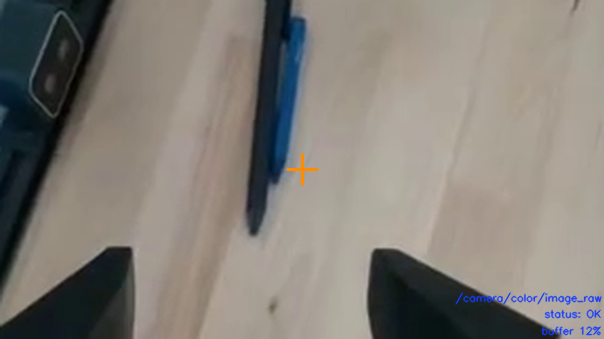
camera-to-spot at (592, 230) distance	14.2 inches
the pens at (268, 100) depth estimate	13.6 inches
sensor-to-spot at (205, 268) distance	13.0 inches
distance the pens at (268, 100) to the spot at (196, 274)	3.7 inches
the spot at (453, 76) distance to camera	14.5 inches
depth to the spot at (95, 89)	13.5 inches
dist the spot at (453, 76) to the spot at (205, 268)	6.3 inches
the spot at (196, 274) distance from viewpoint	13.0 inches
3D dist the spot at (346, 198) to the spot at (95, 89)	5.5 inches
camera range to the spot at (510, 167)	14.3 inches
